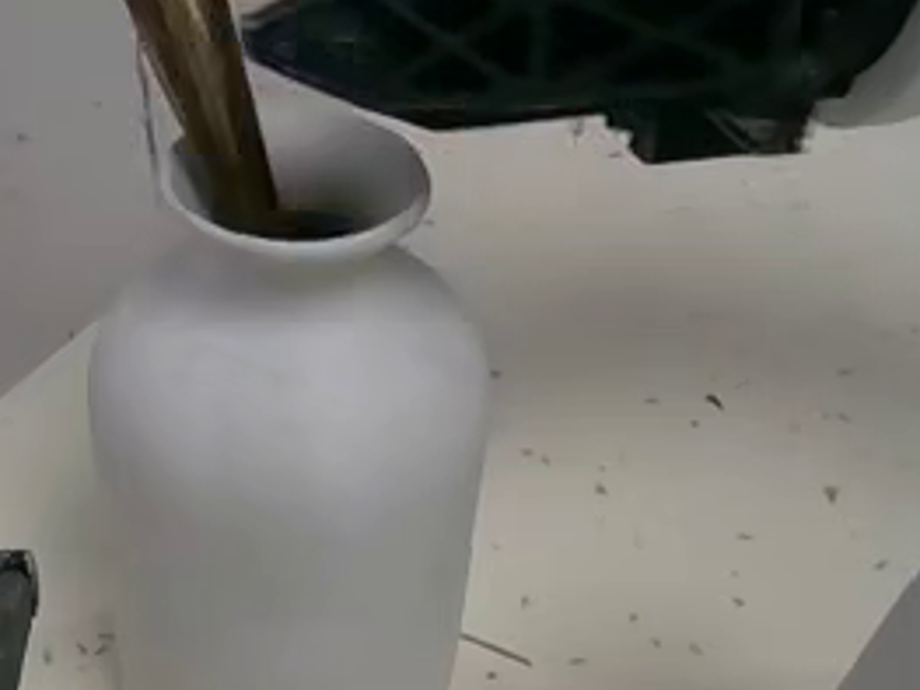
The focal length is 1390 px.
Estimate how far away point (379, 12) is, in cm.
18.7
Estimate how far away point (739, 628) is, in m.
0.337
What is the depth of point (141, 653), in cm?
27.7
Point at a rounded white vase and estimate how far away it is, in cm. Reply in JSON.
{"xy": [288, 387], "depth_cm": 22.6}
